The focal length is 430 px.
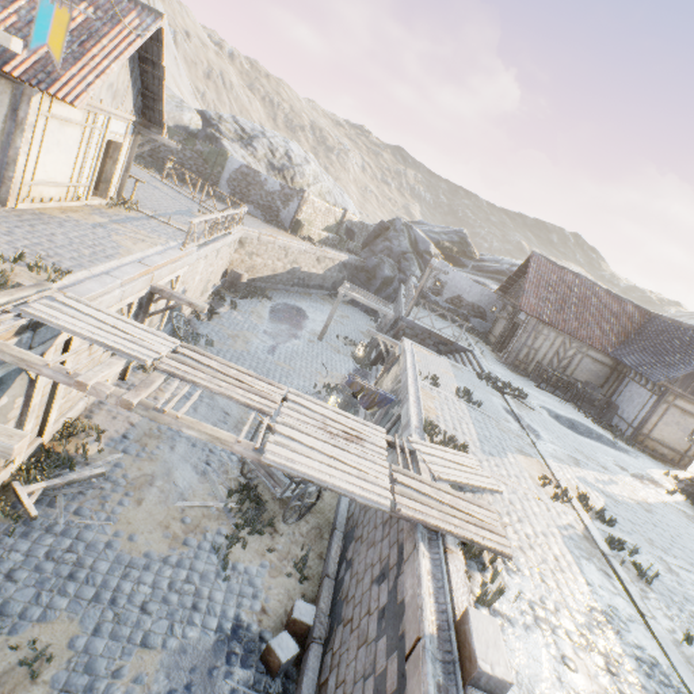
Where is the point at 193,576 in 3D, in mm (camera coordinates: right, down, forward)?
(-2775, 4181, 8101)

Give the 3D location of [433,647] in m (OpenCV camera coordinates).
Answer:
(0.96, 3.28, 4.71)

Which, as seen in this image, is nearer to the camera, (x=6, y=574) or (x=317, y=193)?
(x=6, y=574)

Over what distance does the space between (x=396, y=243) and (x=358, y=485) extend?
32915mm

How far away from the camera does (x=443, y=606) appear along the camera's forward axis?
5286mm

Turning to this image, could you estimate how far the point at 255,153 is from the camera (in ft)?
122

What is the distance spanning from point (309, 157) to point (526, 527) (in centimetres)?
4624

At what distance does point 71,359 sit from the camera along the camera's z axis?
876 centimetres

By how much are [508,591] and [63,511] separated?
776 centimetres

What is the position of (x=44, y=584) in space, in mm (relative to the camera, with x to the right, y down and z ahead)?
(-4628, 3651, 6969)

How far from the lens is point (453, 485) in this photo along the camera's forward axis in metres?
8.28

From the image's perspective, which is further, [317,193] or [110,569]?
[317,193]

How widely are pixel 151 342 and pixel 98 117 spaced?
9.52m

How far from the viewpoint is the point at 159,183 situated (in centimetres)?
2545

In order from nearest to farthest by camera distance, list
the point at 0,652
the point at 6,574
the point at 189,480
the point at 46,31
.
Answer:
the point at 46,31 → the point at 0,652 → the point at 6,574 → the point at 189,480

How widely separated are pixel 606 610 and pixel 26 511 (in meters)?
9.81

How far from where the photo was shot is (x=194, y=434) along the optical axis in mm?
6259

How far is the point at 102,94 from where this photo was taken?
12747 mm

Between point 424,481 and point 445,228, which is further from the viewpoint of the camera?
point 445,228

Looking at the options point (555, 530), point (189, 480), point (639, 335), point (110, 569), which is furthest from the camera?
point (639, 335)

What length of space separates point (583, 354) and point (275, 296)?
18.2 m

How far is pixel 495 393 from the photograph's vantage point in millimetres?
16383

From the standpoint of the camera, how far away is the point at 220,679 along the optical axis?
6750mm
